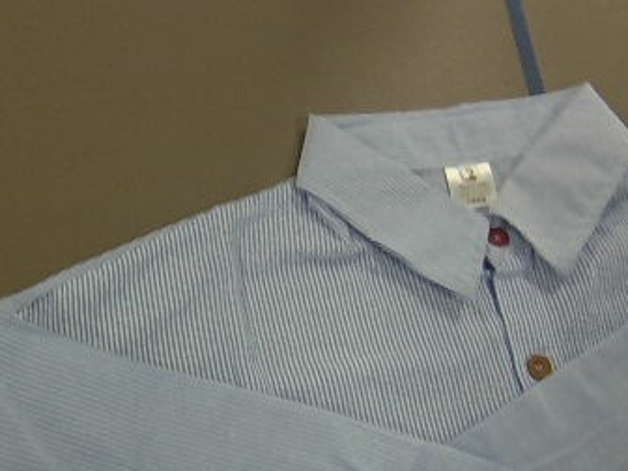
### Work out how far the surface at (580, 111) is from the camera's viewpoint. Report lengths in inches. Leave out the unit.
21

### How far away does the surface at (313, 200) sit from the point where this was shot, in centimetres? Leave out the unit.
46

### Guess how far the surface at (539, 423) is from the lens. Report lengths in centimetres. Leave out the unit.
42

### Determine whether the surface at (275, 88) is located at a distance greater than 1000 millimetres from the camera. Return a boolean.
False

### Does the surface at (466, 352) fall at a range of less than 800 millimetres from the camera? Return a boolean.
True

